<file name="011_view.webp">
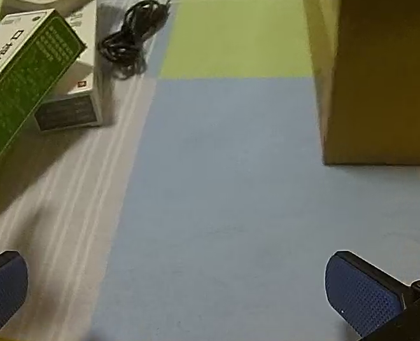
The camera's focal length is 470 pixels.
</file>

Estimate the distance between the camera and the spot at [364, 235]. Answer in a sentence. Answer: In camera coordinates, the spot at [364, 235] has a depth of 20.8 centimetres.
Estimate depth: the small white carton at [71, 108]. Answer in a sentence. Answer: The z-distance from the camera to the small white carton at [71, 108] is 25.5 centimetres.
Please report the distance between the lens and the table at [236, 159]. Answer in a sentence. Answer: The photo places the table at [236, 159] at a depth of 24.4 centimetres.
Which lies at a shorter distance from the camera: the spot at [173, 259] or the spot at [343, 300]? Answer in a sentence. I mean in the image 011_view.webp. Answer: Of the spot at [173, 259] and the spot at [343, 300], the shallower in depth is the spot at [343, 300].
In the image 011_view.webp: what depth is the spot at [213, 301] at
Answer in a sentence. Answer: The spot at [213, 301] lies at roughly 19.3 centimetres from the camera.
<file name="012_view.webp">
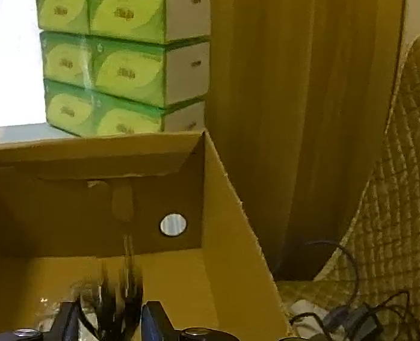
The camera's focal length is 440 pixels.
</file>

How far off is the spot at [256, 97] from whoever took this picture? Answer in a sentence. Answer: From the lens, the spot at [256, 97] is about 81.3 centimetres away.
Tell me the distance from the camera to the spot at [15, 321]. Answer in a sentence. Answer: From the lens, the spot at [15, 321] is about 34.8 centimetres away.
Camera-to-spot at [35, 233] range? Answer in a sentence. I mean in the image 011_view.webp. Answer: The spot at [35, 233] appears at a camera distance of 22.0 centimetres.
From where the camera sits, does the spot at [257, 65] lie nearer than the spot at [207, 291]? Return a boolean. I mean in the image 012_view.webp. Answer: false
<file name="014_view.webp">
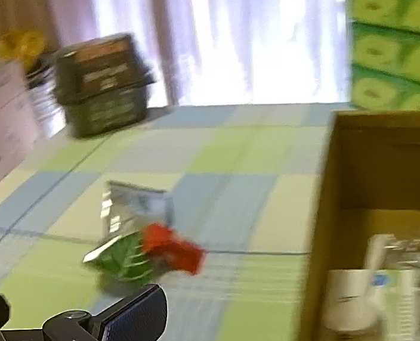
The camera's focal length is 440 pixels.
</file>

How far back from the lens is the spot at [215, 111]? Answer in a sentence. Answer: The z-distance from the camera to the spot at [215, 111] is 89.2 centimetres.
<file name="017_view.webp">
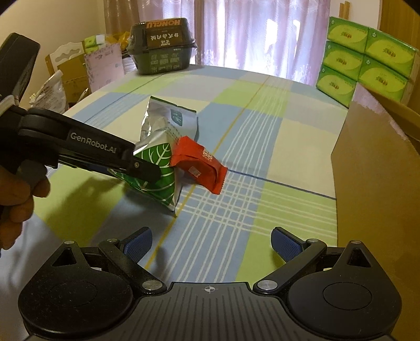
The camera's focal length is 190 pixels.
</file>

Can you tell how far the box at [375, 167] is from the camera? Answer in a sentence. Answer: The depth of the box at [375, 167] is 12.2 centimetres.
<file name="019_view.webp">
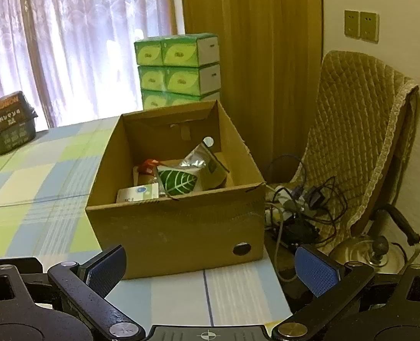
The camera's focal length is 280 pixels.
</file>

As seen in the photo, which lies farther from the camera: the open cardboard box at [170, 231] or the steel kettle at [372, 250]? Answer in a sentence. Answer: Of the open cardboard box at [170, 231] and the steel kettle at [372, 250], the more distant from the viewpoint is the steel kettle.
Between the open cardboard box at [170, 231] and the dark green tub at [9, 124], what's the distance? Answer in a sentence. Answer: The distance from the open cardboard box at [170, 231] to the dark green tub at [9, 124] is 77.6 centimetres.
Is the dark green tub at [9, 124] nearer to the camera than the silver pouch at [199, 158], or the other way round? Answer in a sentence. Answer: Comparing how far the silver pouch at [199, 158] and the dark green tub at [9, 124] are from the camera, the nearer is the silver pouch.
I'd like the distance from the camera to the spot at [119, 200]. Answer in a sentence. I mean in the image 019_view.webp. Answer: The spot at [119, 200] appears at a camera distance of 45.2 centimetres.
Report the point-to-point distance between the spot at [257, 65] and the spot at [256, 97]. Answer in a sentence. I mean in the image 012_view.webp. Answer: Taking depth into account, the spot at [257, 65] and the spot at [256, 97] are 5.9 centimetres apart.
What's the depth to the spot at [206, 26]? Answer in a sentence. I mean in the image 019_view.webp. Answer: The distance between the lens and the spot at [206, 26] is 86.2 centimetres.
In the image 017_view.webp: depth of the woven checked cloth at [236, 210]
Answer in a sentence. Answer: The scene depth at the woven checked cloth at [236, 210] is 20.3 centimetres.
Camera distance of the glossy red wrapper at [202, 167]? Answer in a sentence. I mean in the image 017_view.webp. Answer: The distance from the camera to the glossy red wrapper at [202, 167] is 21.7 centimetres.
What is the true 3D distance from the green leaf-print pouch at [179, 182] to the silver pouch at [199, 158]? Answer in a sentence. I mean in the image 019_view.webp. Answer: The 3D distance between the green leaf-print pouch at [179, 182] and the silver pouch at [199, 158] comes to 8.0 centimetres.
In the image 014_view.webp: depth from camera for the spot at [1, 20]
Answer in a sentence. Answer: The range from the camera to the spot at [1, 20] is 194.2 centimetres.
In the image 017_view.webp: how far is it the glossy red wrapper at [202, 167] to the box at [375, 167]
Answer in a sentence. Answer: The Euclidean distance from the glossy red wrapper at [202, 167] to the box at [375, 167] measures 17.6 centimetres.
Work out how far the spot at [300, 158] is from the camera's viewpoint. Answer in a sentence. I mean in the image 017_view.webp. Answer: The camera is separated from the spot at [300, 158] by 26.1 centimetres.
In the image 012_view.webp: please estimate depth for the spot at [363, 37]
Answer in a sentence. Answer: From where the picture was taken, the spot at [363, 37] is about 80.9 centimetres away.
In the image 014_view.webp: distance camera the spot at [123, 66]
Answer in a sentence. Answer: The photo places the spot at [123, 66] at a depth of 83.6 centimetres.
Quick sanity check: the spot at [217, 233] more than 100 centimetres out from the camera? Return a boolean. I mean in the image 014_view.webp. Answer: false
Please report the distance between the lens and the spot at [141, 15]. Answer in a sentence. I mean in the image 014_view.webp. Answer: The range from the camera to the spot at [141, 15] is 169.6 centimetres.
